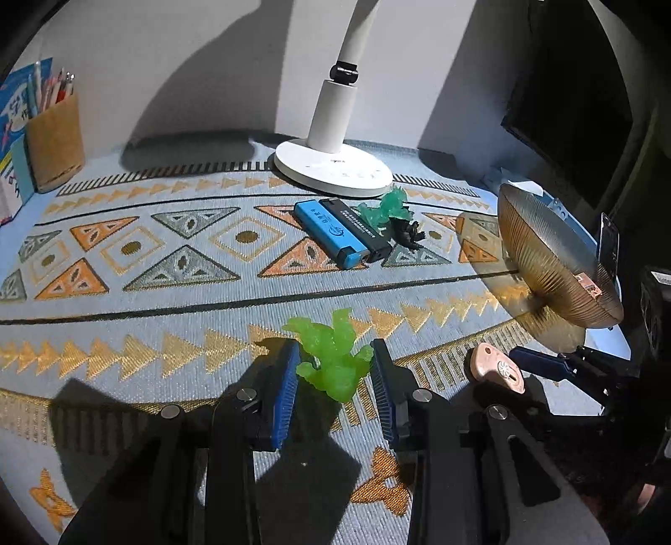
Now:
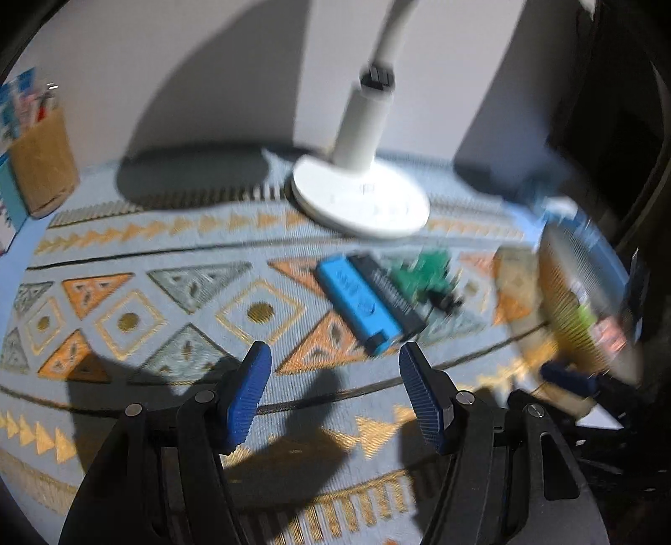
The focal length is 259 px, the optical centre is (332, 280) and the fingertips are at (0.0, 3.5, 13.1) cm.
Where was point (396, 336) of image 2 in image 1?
[364, 251]
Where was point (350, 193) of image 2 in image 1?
[323, 163]
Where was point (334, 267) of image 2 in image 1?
[308, 205]
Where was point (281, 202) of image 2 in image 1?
[265, 171]
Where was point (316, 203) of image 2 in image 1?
[294, 169]
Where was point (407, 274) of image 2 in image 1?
[371, 210]
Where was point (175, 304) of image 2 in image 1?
[175, 233]
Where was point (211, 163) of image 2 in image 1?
[205, 147]
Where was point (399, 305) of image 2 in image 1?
[366, 231]
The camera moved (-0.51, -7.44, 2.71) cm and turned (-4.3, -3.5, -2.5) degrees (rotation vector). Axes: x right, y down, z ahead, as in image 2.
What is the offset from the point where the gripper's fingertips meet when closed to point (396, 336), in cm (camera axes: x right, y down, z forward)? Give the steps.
In image 1: (364, 251)
Lens distortion: small
With the camera's turn undone = (364, 251) rotated by (4.3, 3.5, 2.5) degrees = (382, 233)
Parallax in y = 233 - 336 = -103 px
Pixels from centre = 233 - 280 = -47 px
Depth = (focal length * move down - pixels from centre * move ahead) / parallax = (259 * (-7.44) - (-47) * 2.71) / (-103) = (-1926.96 - (-127.37)) / (-103) = -1799.59 / (-103) = 17.5 cm
Right of the camera: about 4.5 cm
Down from the camera: about 4.0 cm
From the fingertips = (right, down, depth) - fingertips = (4.5, 4.0, 17.5) - (0.0, 3.5, 13.1) = (4.5, 0.5, 4.4) cm
Is that point where the fingertips would close? no
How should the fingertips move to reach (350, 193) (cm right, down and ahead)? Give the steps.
In image 1: (323, 163)
Lens distortion: too large to triangulate
Depth: about 25.3 cm
Right of the camera: about 1.8 cm
Down from the camera: about -8.9 cm
From the fingertips = (right, down, depth) - fingertips = (1.8, -8.9, 25.3) - (0.0, 3.5, 13.1) = (1.8, -12.4, 12.2) cm
Is that point where the fingertips would close? no
